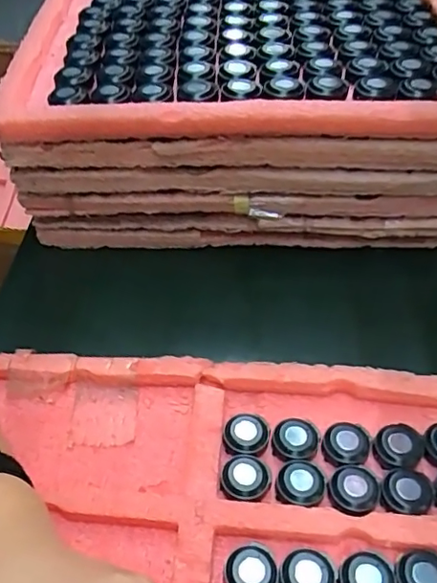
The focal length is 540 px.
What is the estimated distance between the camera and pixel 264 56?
457 mm

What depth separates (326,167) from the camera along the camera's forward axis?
1.406ft

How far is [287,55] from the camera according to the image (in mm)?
460

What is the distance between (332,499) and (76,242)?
12.63 inches

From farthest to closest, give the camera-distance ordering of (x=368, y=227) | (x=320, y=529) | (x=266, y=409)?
(x=368, y=227)
(x=266, y=409)
(x=320, y=529)

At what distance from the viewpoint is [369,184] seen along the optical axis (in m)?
0.44

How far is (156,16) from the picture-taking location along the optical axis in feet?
1.71

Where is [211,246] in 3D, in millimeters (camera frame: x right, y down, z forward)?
(-7, -40, 510)

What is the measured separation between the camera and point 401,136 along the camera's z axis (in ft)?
1.35

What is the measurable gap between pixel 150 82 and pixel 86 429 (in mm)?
263

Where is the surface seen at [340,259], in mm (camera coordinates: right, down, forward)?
(111, -27, 512)

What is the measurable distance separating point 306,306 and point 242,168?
149 mm

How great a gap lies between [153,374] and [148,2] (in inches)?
14.79

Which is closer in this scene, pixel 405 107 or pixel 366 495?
pixel 366 495

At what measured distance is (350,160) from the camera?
0.43m

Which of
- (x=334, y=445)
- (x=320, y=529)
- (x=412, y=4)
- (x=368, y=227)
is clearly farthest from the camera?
(x=412, y=4)

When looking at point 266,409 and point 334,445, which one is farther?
point 266,409

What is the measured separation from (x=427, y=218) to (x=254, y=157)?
0.16m

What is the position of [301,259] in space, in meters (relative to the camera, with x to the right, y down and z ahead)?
(0.076, -0.027, 0.512)

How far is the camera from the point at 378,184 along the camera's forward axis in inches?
17.34

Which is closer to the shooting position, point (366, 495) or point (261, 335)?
point (366, 495)

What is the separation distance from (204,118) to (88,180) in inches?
4.29

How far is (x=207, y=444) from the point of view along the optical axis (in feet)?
1.12
